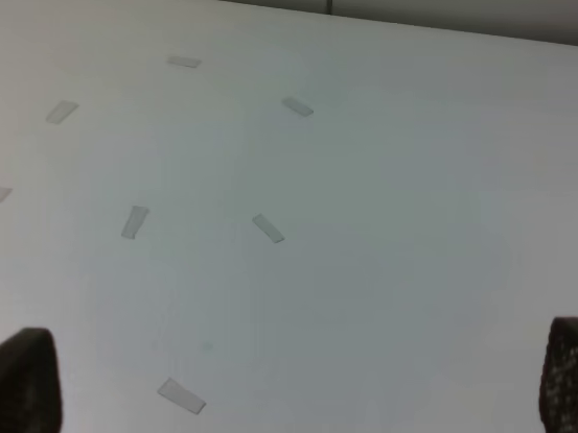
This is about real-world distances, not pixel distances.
Between the point at (29,402) and the point at (30,196), the distance is 429 mm.
The camera sees the point at (29,402) at a depth of 108 mm.
From the camera's viewpoint, the farther of the point at (30,196) and the point at (407,74) is the point at (407,74).
The direct distance between the point at (407,74) and the point at (417,386) works out to 332 mm.
Of the two, the point at (32,225) and the point at (258,356), the farther is the point at (32,225).
Looking through the camera, the point at (417,386) is about 409 mm away.
The distance of the point at (32,225) from the point at (249,361) is about 201 mm.
The distance from the camera to the point at (249,361) is 417 mm.
